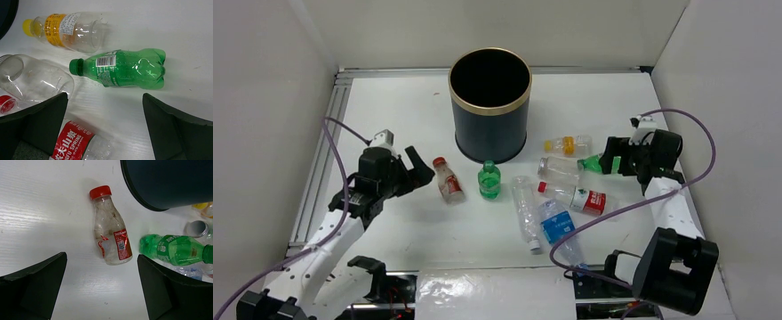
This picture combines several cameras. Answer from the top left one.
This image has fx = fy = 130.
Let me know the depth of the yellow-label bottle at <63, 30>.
It's roughly 201 mm from the lens.

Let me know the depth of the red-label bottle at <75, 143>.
It's roughly 198 mm from the lens.

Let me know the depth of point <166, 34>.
It's roughly 236 mm from the lens.

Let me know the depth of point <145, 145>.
It's roughly 233 mm from the lens.

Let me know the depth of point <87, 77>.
It's roughly 254 mm from the lens.

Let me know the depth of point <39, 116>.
It's roughly 92 mm from the lens.

